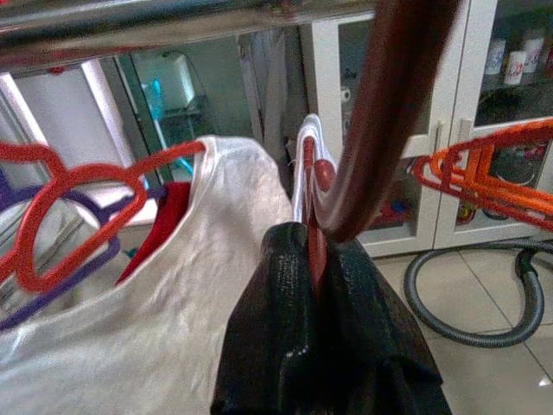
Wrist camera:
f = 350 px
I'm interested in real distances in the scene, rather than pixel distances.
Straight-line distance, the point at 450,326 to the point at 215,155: 896 mm.
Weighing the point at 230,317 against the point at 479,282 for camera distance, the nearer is the point at 230,317.
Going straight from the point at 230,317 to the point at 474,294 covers 1112 mm.
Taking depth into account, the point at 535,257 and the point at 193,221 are 1183 mm apart.
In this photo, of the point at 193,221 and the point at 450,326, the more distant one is the point at 450,326.
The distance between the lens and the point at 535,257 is 1059 mm.
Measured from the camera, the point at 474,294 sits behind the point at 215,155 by 723 mm.
